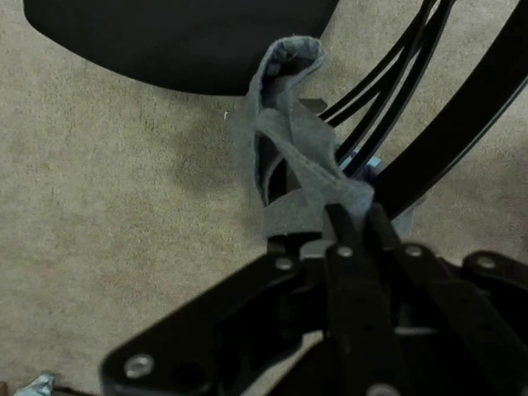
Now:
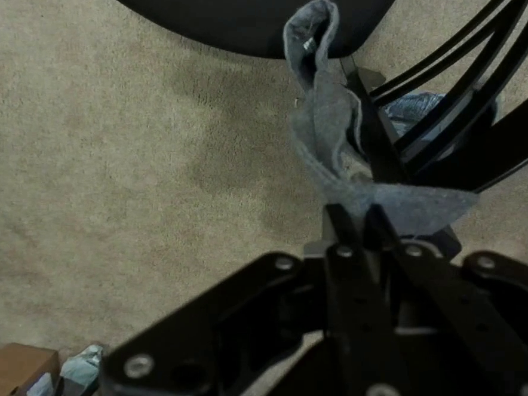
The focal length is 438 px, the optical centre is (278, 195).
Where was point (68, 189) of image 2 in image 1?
[14, 216]
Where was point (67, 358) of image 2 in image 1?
[16, 390]
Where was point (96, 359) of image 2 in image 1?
[46, 388]
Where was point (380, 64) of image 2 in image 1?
[321, 91]
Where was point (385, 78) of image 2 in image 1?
[326, 104]
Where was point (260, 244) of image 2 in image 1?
[212, 267]
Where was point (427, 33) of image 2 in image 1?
[364, 61]
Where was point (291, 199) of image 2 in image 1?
[241, 222]
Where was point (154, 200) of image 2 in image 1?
[104, 226]
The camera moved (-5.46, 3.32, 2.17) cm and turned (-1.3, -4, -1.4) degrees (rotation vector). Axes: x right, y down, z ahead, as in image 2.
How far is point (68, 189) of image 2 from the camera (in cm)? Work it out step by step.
In image 1: (14, 216)
Lens distortion: small
Corrected for the turn = (14, 216) rotated by (1.3, 4, 1.4) degrees = (54, 200)
Shift in x = 54 − 68 = -14 px
Pixels from centre = 54 − 278 = -224 px
Depth = (focal length × move right − pixels from centre × move ahead) / shift = (438 × (-5.46) − (-224) × 2.17) / (-14) = (-2391.48 − (-486.08)) / (-14) = -1905.4 / (-14) = 136.1 cm
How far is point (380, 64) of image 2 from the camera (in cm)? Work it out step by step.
In image 1: (321, 91)
Lens distortion: small
Corrected for the turn = (321, 91) rotated by (1.3, 4, 1.4) degrees = (355, 81)
Shift in x = 355 − 380 = -25 px
Pixels from centre = 355 − 278 = 77 px
Depth = (focal length × move right − pixels from centre × move ahead) / shift = (438 × (-5.46) − 77 × 2.17) / (-25) = (-2391.48 − 167.09) / (-25) = -2558.57 / (-25) = 102.3 cm
